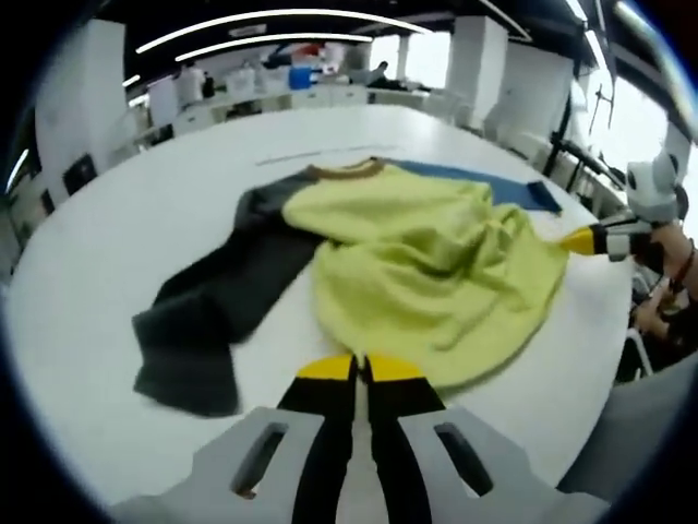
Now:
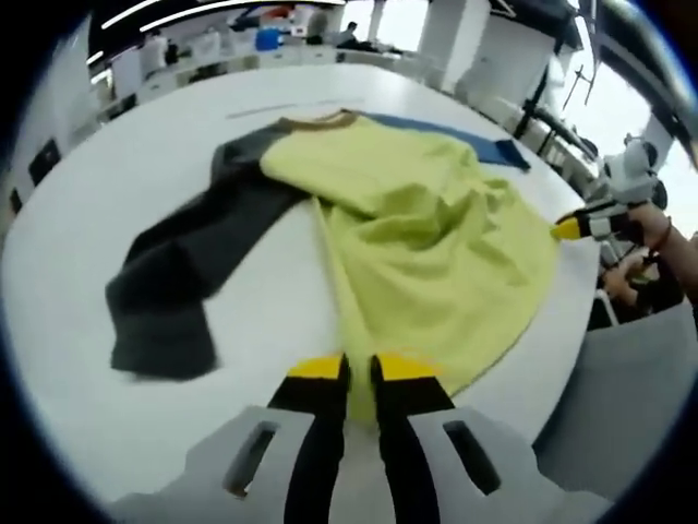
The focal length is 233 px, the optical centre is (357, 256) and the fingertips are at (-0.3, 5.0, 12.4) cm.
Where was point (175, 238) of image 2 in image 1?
[200, 284]
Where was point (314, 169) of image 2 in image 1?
[337, 217]
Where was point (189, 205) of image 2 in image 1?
[213, 252]
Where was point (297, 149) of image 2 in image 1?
[322, 197]
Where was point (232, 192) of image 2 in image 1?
[256, 240]
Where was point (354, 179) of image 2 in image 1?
[376, 225]
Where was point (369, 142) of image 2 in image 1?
[394, 189]
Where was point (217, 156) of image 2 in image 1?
[242, 203]
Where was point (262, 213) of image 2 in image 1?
[285, 265]
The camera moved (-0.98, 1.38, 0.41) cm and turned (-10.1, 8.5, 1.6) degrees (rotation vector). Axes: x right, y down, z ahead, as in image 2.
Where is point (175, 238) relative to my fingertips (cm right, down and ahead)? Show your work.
Match in image 1: (200, 284)
Lens distortion: too large to triangulate
Estimated depth ≈ 14.7 cm
Right of the camera ≈ -15.0 cm
Down from the camera ≈ -1.5 cm
From the fingertips = (right, down, depth) - fingertips = (-15.0, -1.5, 14.7) - (-0.3, 5.0, 12.4) = (-14.7, -6.5, 2.3) cm
Between the fingers? no
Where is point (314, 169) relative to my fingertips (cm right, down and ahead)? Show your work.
Match in image 1: (337, 217)
Lens distortion: too large to triangulate
Estimated depth ≈ 20.4 cm
Right of the camera ≈ -4.0 cm
Down from the camera ≈ -8.1 cm
From the fingertips = (right, down, depth) - fingertips = (-4.0, -8.1, 20.4) - (-0.3, 5.0, 12.4) = (-3.7, -13.1, 8.0) cm
Between the fingers? no
